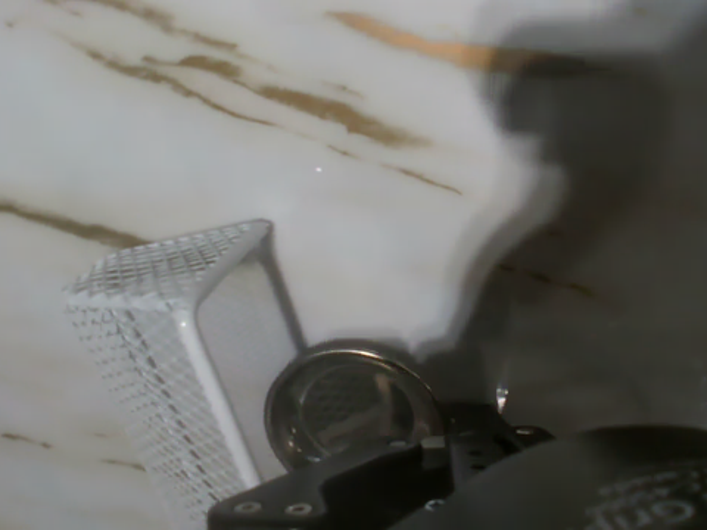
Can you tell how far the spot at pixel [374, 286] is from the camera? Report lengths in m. 0.208
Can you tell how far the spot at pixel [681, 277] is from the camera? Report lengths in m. 0.187
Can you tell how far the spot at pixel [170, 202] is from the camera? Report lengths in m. 0.211
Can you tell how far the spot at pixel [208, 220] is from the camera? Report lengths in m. 0.212
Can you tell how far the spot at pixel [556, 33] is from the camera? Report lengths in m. 0.169
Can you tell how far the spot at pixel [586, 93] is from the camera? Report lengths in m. 0.173
